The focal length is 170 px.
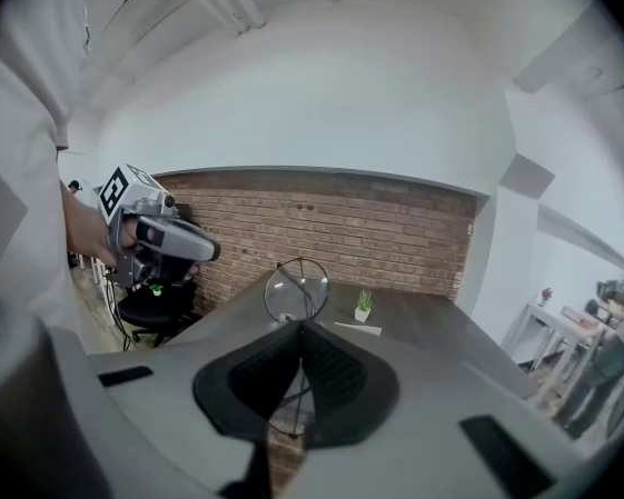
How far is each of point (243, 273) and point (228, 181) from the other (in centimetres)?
71.6

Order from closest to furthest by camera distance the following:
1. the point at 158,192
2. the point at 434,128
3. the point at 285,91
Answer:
the point at 158,192
the point at 434,128
the point at 285,91

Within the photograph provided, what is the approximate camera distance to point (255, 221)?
1.122 meters

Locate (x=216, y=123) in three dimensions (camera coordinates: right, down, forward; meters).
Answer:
(-0.671, -0.891, 0.900)

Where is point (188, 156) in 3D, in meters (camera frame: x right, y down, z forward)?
(-0.955, -0.721, 0.997)

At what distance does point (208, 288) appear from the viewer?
134.6 centimetres

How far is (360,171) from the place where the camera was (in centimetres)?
82.5

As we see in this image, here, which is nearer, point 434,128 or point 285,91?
point 434,128

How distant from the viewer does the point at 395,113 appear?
69.6 centimetres

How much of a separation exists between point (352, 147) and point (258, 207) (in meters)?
0.706

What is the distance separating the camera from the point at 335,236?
1022 millimetres

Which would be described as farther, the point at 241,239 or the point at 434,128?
the point at 241,239

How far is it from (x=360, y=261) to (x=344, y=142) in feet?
2.257

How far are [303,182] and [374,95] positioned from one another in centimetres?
67.1

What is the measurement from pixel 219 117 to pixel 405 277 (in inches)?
65.16

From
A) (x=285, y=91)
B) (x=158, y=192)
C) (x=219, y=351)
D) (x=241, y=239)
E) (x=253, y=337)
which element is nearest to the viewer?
(x=158, y=192)

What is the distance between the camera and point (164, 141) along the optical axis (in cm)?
103.2

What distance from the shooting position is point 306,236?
1.061 metres

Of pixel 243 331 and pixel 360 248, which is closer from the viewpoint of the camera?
pixel 243 331

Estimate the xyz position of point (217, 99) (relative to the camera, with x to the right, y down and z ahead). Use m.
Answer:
(-0.688, -1.111, 0.859)

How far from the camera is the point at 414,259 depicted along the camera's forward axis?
947 millimetres

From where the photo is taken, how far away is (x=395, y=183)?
35.15 inches

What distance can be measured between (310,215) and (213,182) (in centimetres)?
84.8
